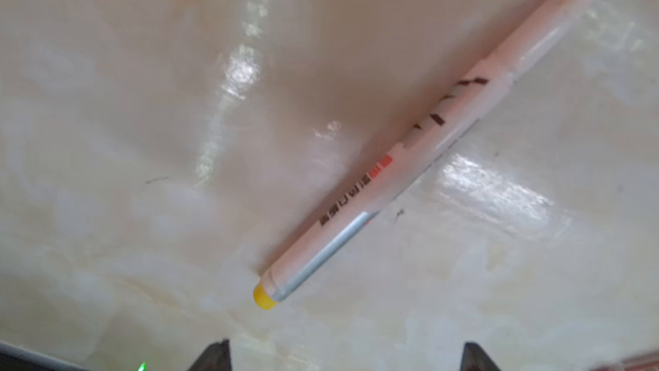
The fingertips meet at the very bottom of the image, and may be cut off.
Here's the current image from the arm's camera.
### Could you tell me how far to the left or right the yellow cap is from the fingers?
Left 1 inch.

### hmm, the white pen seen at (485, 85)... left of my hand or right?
Right.

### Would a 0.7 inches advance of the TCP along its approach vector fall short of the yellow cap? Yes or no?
Yes.

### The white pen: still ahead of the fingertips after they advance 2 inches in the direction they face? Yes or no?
No.

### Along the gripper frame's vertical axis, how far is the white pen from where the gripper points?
Up 2 inches.

